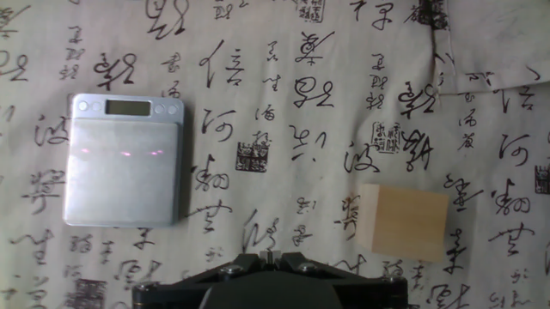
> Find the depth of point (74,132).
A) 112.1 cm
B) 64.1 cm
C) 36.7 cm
C
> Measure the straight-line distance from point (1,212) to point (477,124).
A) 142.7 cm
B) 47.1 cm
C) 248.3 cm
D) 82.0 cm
B
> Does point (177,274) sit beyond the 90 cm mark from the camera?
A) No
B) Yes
A
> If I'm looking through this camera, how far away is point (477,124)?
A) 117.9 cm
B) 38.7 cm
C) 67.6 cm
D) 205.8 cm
B
